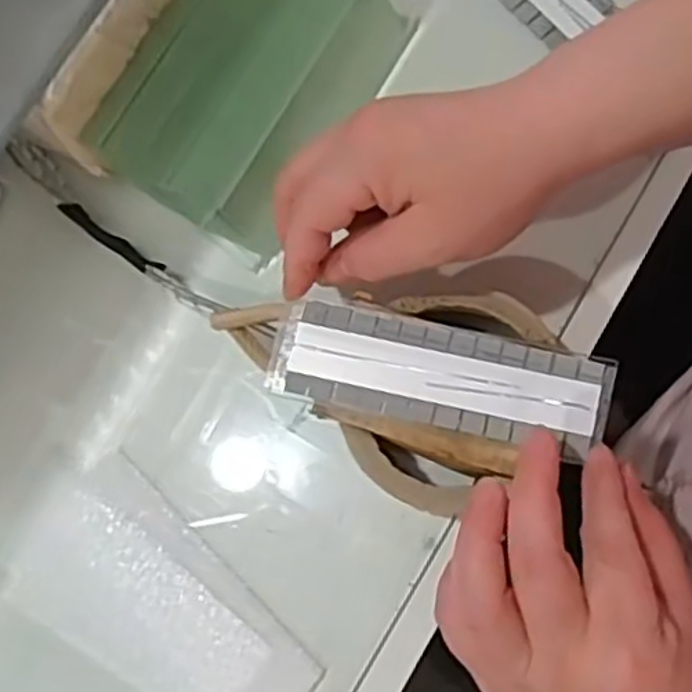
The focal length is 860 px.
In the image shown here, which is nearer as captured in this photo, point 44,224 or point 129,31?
point 129,31

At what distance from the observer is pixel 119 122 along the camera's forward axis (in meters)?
0.408

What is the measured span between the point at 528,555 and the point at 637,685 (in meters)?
0.057

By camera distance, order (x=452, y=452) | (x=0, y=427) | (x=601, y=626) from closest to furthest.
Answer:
(x=601, y=626)
(x=452, y=452)
(x=0, y=427)

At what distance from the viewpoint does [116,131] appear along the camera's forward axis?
407 mm

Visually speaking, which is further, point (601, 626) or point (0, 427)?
point (0, 427)

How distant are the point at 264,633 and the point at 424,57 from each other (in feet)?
0.938

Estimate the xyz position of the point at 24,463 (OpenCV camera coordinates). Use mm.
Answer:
(-147, 54, 414)

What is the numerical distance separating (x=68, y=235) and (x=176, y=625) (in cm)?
19.2

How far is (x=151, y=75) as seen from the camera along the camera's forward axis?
412 mm

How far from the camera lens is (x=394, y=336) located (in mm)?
355

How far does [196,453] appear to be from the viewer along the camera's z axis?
0.402m

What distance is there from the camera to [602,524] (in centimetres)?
30.3

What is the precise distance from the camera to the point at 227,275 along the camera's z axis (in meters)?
0.419

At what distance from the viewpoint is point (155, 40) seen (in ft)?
1.347

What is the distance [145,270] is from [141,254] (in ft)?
0.043

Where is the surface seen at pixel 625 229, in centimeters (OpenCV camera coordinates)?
(13.1, -5.4, 38.8)

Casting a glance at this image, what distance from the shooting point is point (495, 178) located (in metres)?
0.303

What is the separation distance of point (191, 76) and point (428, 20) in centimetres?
12.2

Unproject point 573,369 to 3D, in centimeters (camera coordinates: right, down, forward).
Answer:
(9.3, 0.9, 33.8)

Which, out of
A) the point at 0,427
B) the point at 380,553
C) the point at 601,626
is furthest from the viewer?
the point at 0,427

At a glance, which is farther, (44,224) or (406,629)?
(44,224)

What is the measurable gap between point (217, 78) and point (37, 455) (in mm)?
195
